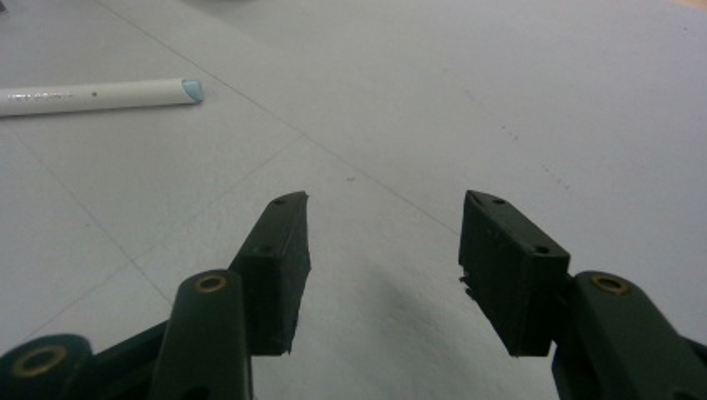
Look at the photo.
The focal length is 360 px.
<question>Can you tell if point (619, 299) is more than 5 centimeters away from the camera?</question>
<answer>yes</answer>
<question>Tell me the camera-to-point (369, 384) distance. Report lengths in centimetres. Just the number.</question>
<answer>11.6</answer>
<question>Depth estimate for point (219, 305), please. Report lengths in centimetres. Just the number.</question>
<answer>6.1</answer>
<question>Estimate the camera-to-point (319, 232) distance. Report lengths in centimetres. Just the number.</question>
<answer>14.8</answer>
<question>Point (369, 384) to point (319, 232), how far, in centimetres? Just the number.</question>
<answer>5.9</answer>
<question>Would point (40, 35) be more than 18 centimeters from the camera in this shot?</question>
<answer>yes</answer>
